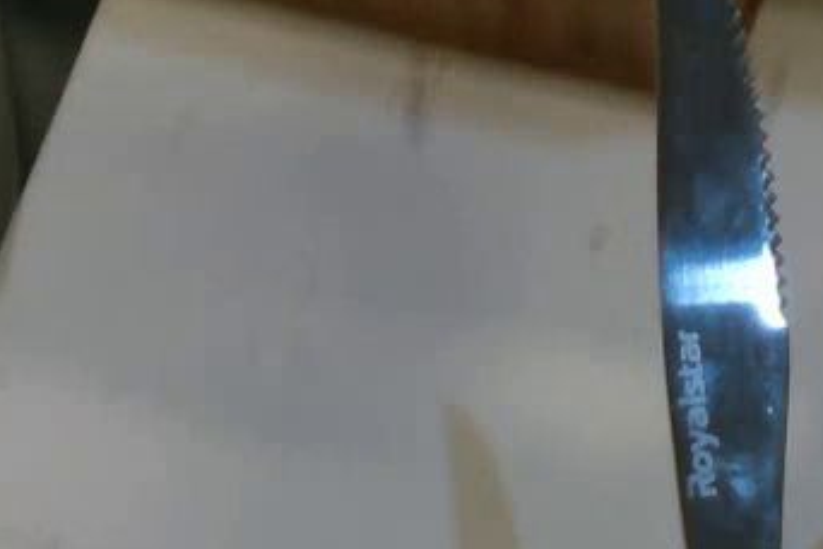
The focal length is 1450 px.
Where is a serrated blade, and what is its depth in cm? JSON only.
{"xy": [723, 297], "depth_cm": 17.2}
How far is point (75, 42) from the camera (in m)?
0.434
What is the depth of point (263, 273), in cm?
38.8
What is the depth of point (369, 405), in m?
0.370
